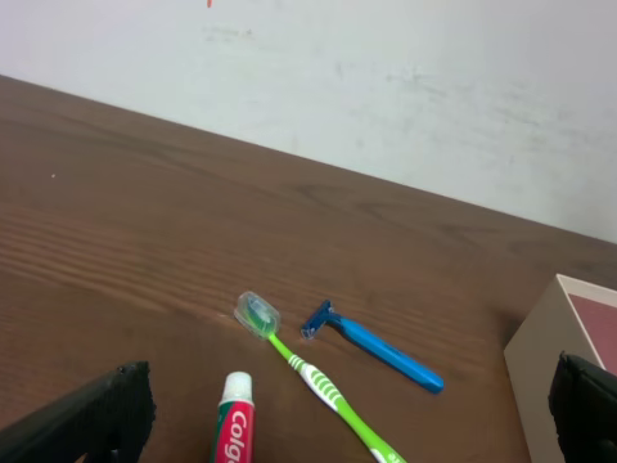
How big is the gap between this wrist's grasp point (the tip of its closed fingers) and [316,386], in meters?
0.199

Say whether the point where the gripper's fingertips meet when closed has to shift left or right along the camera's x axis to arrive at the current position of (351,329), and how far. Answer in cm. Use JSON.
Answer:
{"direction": "right", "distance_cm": 2.7}

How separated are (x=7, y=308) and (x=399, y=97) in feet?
1.560

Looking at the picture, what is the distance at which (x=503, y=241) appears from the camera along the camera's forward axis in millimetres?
543

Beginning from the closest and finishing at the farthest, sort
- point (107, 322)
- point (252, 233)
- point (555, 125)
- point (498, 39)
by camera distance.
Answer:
point (107, 322) < point (252, 233) < point (498, 39) < point (555, 125)

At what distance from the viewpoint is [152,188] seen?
46.2 cm

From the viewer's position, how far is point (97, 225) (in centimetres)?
39.0

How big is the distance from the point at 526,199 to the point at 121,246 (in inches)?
21.53

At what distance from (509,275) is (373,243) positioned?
0.169 m

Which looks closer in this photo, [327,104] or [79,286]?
[79,286]

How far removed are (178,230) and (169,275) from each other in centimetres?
6.5

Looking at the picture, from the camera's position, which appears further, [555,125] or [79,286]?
[555,125]

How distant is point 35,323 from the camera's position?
0.955 ft

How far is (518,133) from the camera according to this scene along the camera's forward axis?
556 mm

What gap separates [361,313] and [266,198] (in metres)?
0.196

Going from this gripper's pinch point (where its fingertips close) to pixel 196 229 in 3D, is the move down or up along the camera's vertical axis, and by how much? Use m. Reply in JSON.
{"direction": "up", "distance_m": 0.036}

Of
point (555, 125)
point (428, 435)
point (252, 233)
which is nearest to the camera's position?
point (428, 435)

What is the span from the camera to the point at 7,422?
235 mm

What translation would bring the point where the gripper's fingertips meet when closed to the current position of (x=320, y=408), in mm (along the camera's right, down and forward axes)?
(1, 84, 184)

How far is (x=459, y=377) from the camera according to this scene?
0.326 meters

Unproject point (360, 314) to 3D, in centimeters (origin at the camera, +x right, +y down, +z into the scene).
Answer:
(4.6, 7.3, 36.5)

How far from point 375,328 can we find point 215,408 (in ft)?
0.490

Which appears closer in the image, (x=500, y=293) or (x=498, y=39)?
(x=500, y=293)

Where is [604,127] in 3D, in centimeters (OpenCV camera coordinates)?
(40.6, -14.2, 53.5)

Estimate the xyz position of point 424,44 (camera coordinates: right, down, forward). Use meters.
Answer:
(0.147, -0.236, 0.516)

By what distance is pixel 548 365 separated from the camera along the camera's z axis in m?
0.292

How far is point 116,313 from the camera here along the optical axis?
0.311m
